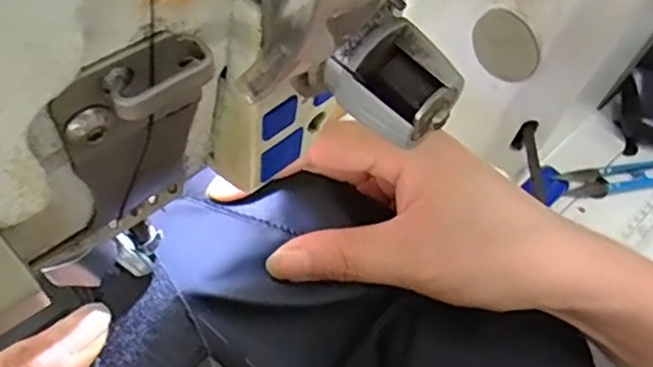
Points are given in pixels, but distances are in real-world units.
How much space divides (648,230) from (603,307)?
28.6 centimetres

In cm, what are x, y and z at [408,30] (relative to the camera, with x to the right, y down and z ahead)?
(1.6, -3.0, 12.1)

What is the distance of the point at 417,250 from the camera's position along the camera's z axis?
0.759ft

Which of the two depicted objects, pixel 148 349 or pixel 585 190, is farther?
pixel 585 190

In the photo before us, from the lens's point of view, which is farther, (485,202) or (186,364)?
(485,202)

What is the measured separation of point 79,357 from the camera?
0.213 m

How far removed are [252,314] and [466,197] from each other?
95mm

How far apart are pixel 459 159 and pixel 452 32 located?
0.643ft

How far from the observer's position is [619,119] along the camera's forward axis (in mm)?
547

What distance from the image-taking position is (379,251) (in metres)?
0.235

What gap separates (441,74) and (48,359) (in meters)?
0.164

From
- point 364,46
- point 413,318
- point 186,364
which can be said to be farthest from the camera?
point 413,318

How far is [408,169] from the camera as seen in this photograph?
9.10 inches

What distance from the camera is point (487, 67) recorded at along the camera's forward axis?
39.6 centimetres

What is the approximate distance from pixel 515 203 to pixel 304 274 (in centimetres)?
8.7

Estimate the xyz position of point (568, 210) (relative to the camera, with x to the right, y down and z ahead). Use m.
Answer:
(0.197, 0.022, 0.492)

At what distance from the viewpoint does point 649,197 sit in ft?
1.631

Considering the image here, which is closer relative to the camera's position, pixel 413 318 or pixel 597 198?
pixel 413 318

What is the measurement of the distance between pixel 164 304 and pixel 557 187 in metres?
0.377

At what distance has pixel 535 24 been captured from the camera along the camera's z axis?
1.160 feet

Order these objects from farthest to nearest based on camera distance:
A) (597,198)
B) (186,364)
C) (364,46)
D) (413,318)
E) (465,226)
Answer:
(597,198) → (413,318) → (465,226) → (186,364) → (364,46)

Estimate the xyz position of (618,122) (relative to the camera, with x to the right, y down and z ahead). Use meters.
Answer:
(0.264, -0.055, 0.546)

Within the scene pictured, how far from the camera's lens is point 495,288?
23.4 cm
